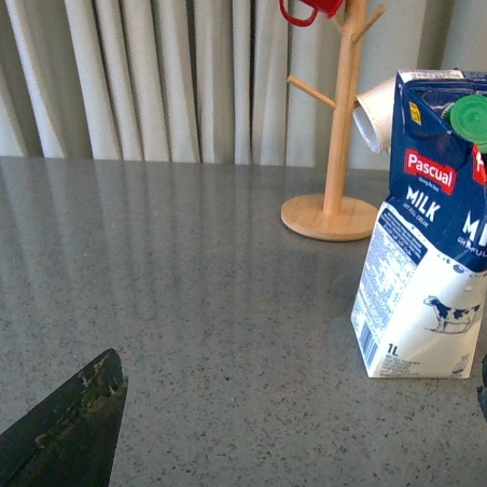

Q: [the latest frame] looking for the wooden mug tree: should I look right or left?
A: Right
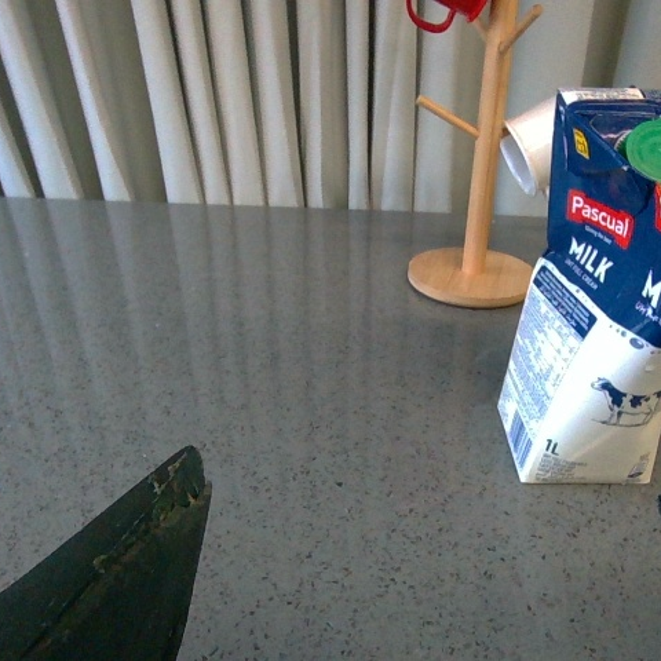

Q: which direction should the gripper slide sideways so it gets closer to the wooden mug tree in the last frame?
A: Right
